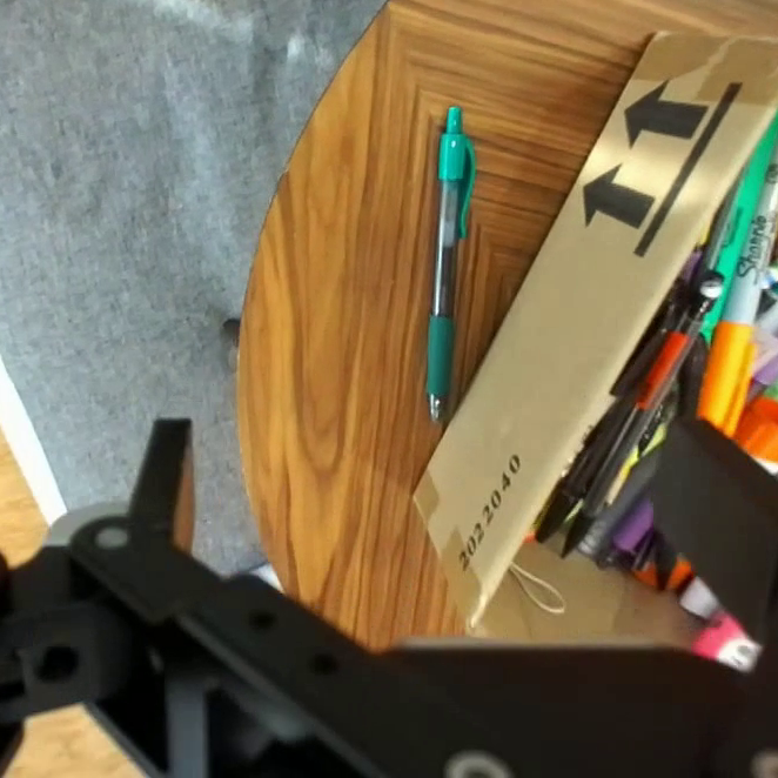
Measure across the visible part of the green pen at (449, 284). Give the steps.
Actual size ≈ 14.3 cm
Edges: (441, 421), (460, 108)
Apparent size = √((460 - 441)² + (421 - 108)²) = 314 px
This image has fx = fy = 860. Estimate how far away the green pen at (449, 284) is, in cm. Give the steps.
Distance = focal length × actual size / apparent size = 860 × 14.3 / 314 = 39.2 cm
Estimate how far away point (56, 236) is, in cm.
86.8
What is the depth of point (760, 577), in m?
0.128
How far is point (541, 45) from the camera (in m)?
0.351
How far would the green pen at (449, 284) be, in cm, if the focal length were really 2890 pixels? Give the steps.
Distance = focal length × actual size / apparent size = 2890 × 14.3 / 314 = 131.6 cm
